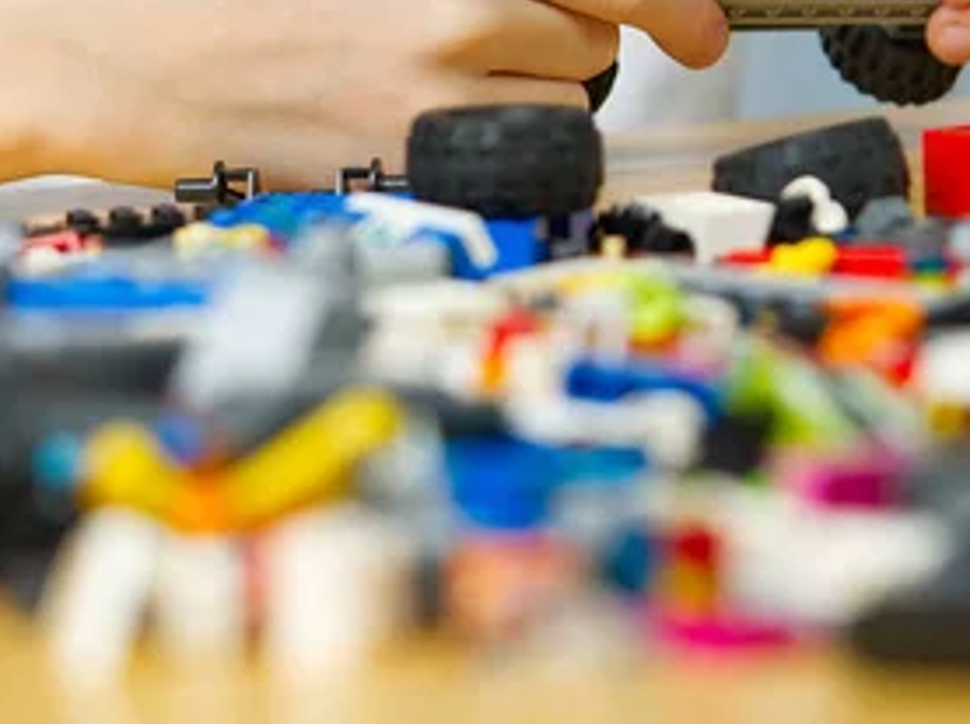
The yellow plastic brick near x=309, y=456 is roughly 0.3 inches across.
